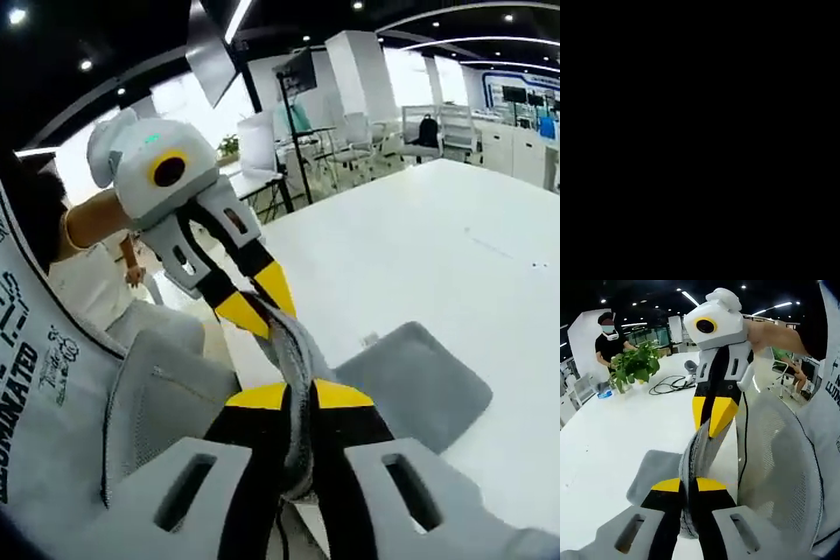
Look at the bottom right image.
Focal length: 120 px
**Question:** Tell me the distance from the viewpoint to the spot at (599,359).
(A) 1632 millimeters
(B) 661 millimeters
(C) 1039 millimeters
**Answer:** C

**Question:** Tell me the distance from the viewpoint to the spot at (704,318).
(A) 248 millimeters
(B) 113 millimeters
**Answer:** B

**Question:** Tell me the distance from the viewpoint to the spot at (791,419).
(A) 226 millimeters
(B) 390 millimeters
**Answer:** A

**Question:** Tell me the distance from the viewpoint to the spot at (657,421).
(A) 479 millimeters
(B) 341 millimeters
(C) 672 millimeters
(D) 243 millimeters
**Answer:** A

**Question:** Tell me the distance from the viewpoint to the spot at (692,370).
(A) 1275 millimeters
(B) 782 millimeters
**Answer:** B

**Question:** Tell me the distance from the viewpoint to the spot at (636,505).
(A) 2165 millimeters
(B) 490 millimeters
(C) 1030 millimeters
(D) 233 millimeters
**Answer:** D

